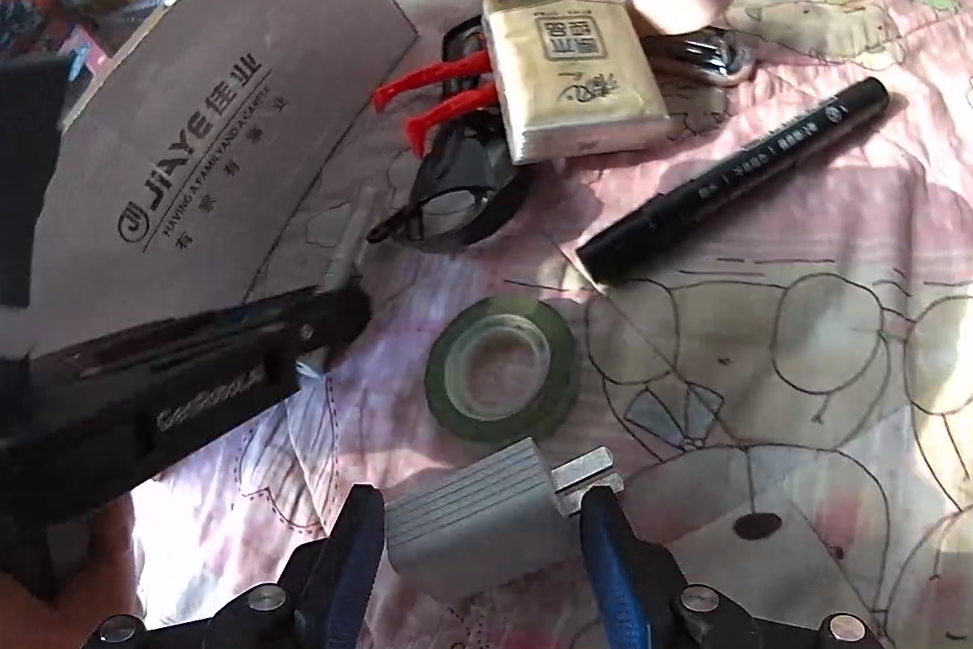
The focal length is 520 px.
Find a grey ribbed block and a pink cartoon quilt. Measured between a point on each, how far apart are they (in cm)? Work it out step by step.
Grey ribbed block: at (466, 522), depth ~ 11.7 cm
Pink cartoon quilt: at (906, 395), depth ~ 10.2 cm
Gap in the image plane ~ 11.9 cm
Depth gap = 11.7 - 10.2 = 1.5 cm
Distance = sqrt(gap in the image plane**2 + depth gap**2) = sqrt(11.9**2 + 1.5**2) = 12.0 cm
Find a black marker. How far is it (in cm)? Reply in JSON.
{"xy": [737, 178], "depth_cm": 14.0}
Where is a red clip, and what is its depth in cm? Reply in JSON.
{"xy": [459, 109], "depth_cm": 18.2}
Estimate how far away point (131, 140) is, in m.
0.172
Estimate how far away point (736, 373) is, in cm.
12.8
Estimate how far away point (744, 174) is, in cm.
13.9
